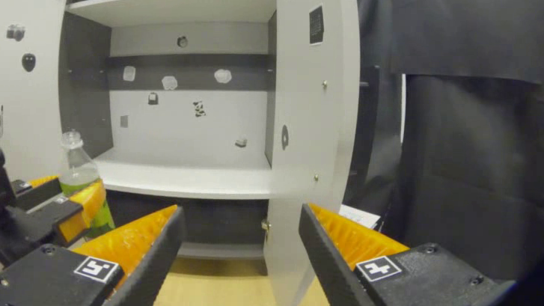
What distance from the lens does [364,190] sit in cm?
115.5

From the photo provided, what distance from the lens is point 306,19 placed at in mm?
231

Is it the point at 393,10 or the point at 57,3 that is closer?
the point at 57,3

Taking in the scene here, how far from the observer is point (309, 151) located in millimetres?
261

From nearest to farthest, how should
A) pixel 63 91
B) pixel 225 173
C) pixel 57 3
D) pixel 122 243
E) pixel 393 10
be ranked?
pixel 122 243 → pixel 57 3 → pixel 63 91 → pixel 225 173 → pixel 393 10

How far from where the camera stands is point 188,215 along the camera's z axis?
69.7cm

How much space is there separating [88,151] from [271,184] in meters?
0.49

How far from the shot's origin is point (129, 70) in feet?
1.95

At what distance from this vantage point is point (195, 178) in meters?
0.55

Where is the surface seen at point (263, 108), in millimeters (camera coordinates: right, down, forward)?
(-24, -152, 721)

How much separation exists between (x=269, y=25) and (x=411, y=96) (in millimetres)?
699

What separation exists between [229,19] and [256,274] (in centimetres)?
82.2

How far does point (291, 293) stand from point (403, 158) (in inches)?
36.78

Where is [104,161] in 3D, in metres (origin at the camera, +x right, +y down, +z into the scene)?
(-0.466, 0.046, 0.559)

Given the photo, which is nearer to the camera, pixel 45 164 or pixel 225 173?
pixel 45 164

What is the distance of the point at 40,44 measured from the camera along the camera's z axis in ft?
0.80

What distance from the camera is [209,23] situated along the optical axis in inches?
23.27

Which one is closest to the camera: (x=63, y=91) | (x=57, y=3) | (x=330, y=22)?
(x=330, y=22)

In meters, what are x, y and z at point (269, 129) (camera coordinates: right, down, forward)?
(-0.008, -0.073, 0.673)

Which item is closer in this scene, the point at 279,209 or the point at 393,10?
the point at 279,209

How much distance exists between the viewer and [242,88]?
0.69m

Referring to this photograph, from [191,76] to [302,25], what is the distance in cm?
49.2

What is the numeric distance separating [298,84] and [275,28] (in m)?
0.30
